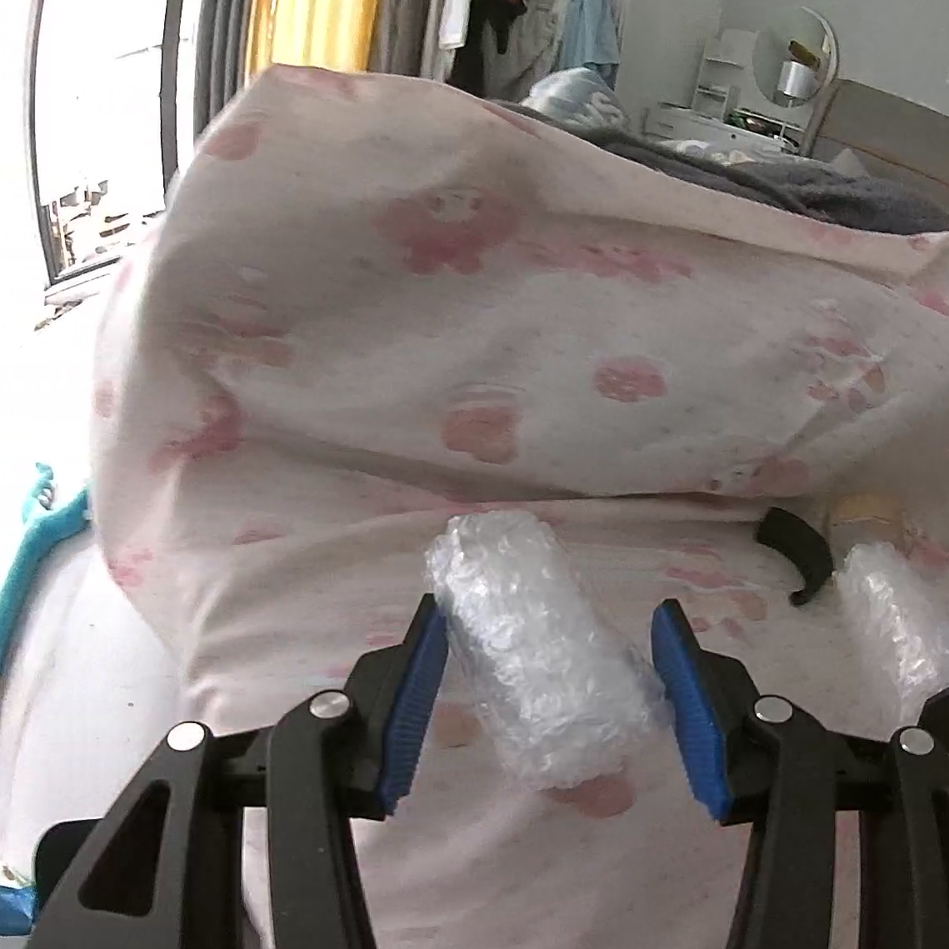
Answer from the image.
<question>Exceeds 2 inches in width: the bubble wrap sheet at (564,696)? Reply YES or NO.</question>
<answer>NO</answer>
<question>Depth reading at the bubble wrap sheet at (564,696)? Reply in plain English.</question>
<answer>I'd say 3.6 inches.</answer>
